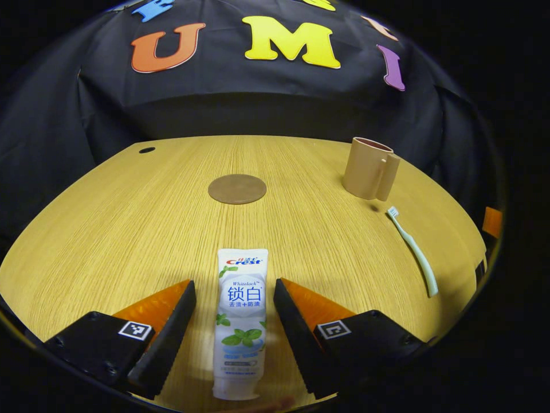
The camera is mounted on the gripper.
Between the spot at (224, 135) and the cup at pixel (369, 175), the distance is 0.45 m.
Subtracting the depth of the coaster at pixel (238, 189) from that of the spot at (182, 93) gives 0.17 m.
The scene depth at the cup at pixel (369, 175) is 0.24 m.
The straight-line distance between the spot at (90, 283) and the spot at (196, 128) is 0.57 m.
Between the spot at (311, 140) and the spot at (214, 335), the one lying at greater depth is the spot at (311, 140).
Of the spot at (196, 128) and the spot at (224, 305), the one farther from the camera is the spot at (196, 128).
Looking through the camera, the spot at (90, 283) is about 0.09 m away.
